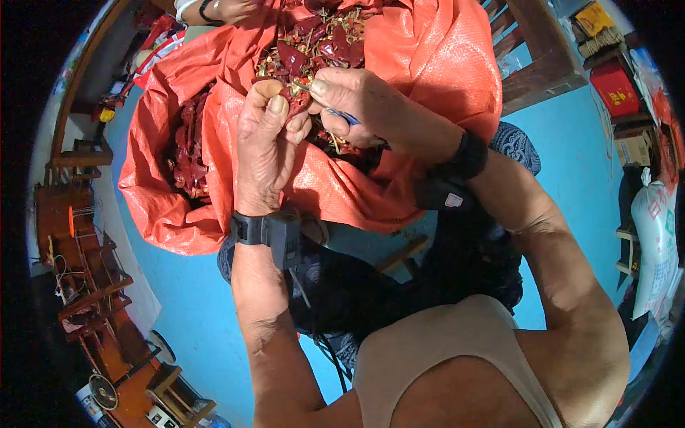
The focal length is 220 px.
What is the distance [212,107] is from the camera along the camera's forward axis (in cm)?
29.5

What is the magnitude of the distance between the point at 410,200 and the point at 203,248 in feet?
1.126

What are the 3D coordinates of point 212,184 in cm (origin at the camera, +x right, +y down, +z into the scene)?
(-24.3, -5.7, 30.0)

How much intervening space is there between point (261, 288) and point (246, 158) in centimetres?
15.8

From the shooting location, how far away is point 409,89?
20.7 cm

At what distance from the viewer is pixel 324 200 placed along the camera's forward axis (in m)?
0.294

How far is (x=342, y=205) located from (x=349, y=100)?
0.147 meters

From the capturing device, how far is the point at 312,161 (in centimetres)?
28.0

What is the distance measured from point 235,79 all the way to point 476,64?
13.90 inches

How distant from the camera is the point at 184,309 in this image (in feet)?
1.021

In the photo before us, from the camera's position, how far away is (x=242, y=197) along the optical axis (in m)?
0.208

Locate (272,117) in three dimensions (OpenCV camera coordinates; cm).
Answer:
(-7.8, -9.1, 17.0)

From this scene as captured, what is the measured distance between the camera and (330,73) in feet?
0.532

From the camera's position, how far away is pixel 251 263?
0.778 ft

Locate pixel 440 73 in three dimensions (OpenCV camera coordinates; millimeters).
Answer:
(86, -155, 184)

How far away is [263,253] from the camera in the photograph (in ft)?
0.798
